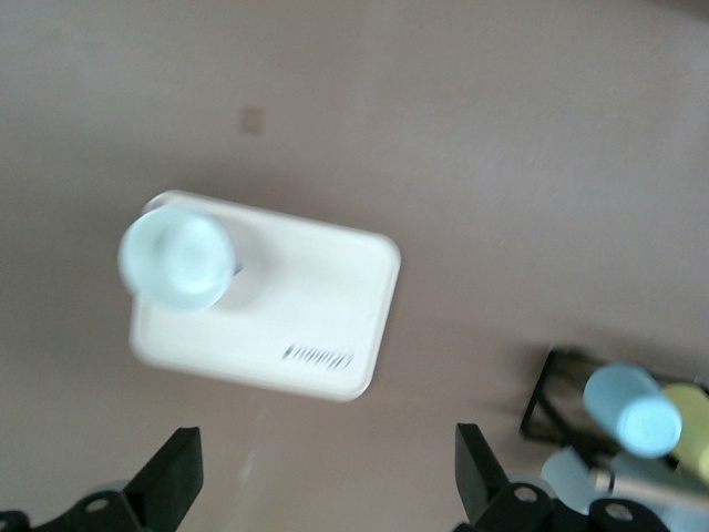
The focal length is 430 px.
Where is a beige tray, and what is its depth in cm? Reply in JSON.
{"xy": [311, 316], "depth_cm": 54.4}
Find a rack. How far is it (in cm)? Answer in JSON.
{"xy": [543, 399], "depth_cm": 55.1}
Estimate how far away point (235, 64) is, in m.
0.47
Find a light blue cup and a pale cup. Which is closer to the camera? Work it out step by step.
Light blue cup: at (632, 410), depth ≈ 40.5 cm
Pale cup: at (177, 261), depth ≈ 50.7 cm
Comparison: 40.5 < 50.7
Answer: light blue cup
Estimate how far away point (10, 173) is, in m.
0.50
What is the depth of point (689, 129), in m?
0.49
